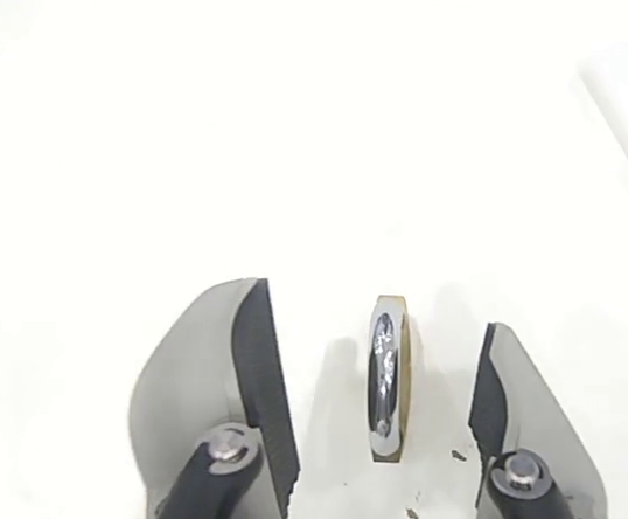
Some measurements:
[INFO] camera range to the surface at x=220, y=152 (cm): 20.9
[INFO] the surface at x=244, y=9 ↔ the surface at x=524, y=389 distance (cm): 17.7
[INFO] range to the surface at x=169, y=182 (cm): 21.1
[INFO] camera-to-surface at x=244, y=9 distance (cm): 22.1
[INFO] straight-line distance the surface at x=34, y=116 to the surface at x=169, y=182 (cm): 6.3
